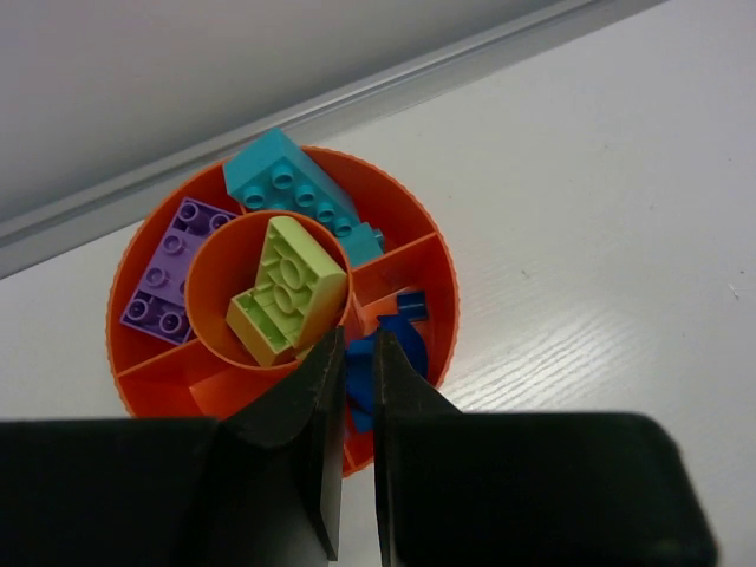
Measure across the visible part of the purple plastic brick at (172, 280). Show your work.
Physical size ~ 6.2 cm
Edge pixels: (153, 334), (201, 203)
Size in the image = sqrt((201 - 153)**2 + (334 - 203)**2) = 140 px
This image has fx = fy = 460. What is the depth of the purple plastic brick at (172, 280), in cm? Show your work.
Distance from the camera = focal length * physical size / size in the image = 460 * 6.2 / 140 = 20.4 cm
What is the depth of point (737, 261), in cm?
29.7
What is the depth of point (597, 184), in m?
0.31
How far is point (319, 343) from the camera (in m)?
0.13
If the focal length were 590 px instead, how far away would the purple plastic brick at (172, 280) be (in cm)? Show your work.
Distance from the camera = focal length * physical size / size in the image = 590 * 6.2 / 140 = 26.1 cm
